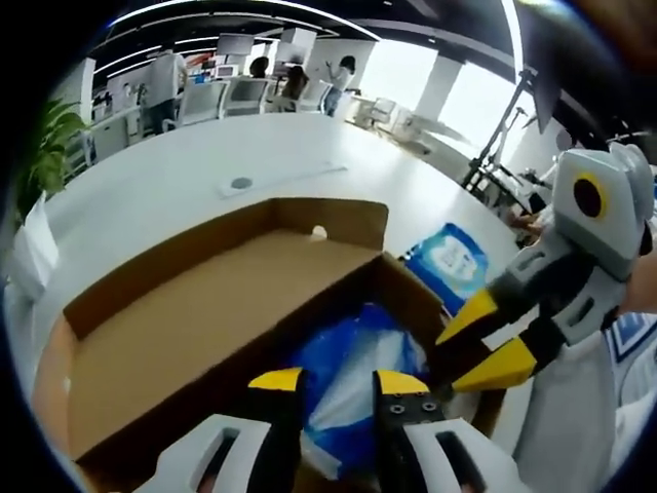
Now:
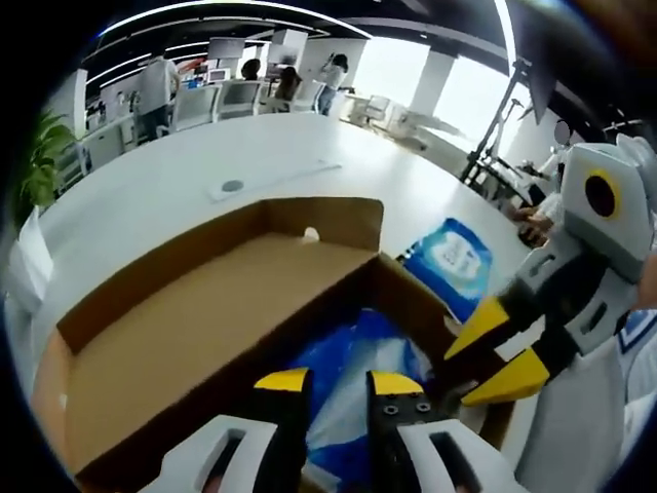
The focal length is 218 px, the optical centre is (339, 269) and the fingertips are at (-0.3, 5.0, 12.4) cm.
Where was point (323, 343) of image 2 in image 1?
[328, 332]
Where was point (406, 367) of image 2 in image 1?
[404, 358]
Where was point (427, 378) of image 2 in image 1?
[423, 370]
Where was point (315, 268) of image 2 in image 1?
[322, 264]
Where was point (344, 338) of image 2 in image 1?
[348, 328]
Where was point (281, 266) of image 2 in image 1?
[292, 260]
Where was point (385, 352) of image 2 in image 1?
[386, 343]
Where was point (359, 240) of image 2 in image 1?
[365, 240]
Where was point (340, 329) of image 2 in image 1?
[343, 321]
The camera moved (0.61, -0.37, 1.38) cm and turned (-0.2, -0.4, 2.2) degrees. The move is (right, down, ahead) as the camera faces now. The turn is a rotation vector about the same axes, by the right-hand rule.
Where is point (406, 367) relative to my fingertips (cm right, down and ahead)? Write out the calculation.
Same point in image 1: (404, 358)
Lens distortion: too large to triangulate
Depth ≈ 14.2 cm
Right of the camera ≈ 4.8 cm
Down from the camera ≈ 7.1 cm
Offset = (right, down, depth) − fingertips = (4.8, 7.1, 14.2) − (-0.3, 5.0, 12.4) = (5.1, 2.1, 1.8) cm
Between the fingers? no
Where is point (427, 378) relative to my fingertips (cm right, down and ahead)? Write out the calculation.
Same point in image 1: (423, 370)
Lens distortion: too large to triangulate
Depth ≈ 14.9 cm
Right of the camera ≈ 7.1 cm
Down from the camera ≈ 8.7 cm
Offset = (right, down, depth) − fingertips = (7.1, 8.7, 14.9) − (-0.3, 5.0, 12.4) = (7.4, 3.7, 2.5) cm
Between the fingers? no
